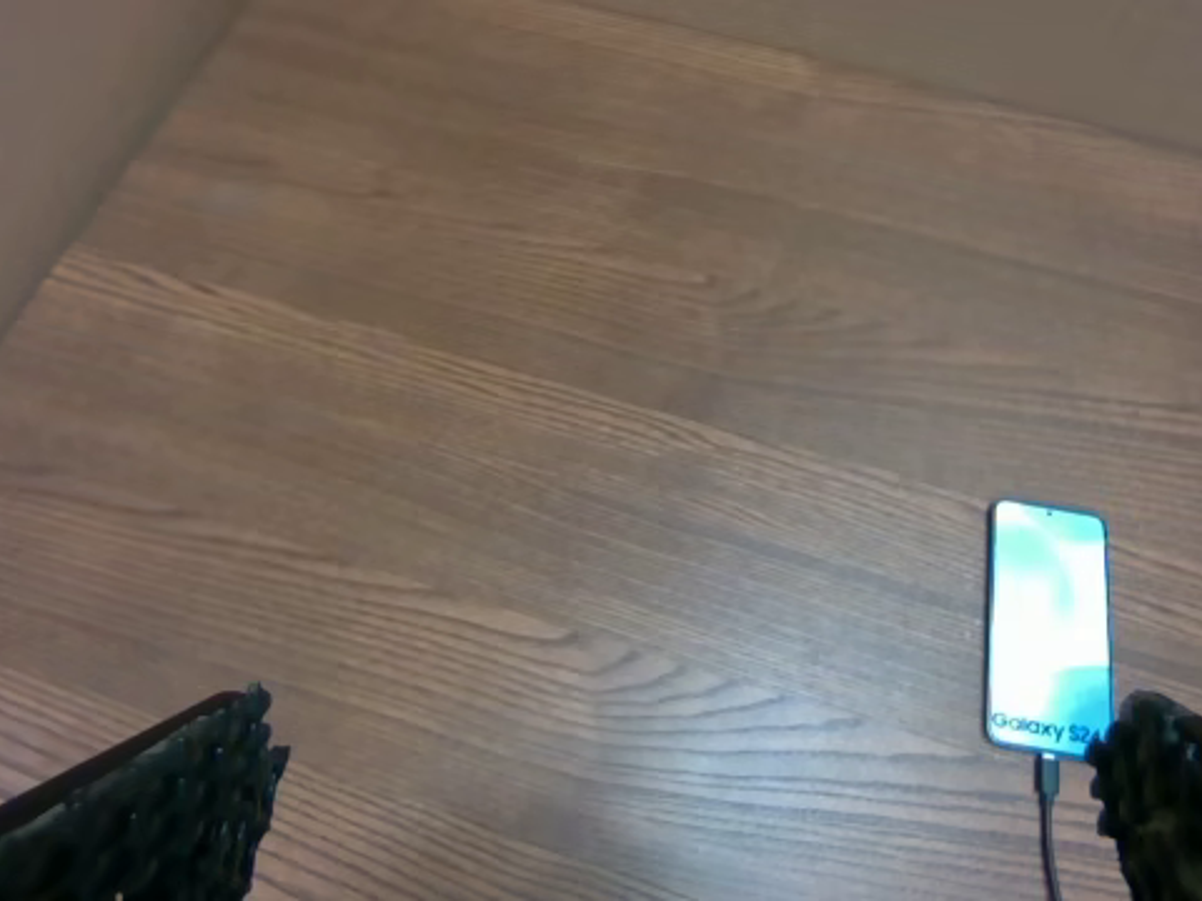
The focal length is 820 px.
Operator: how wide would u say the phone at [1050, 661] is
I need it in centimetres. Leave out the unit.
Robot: 7.8
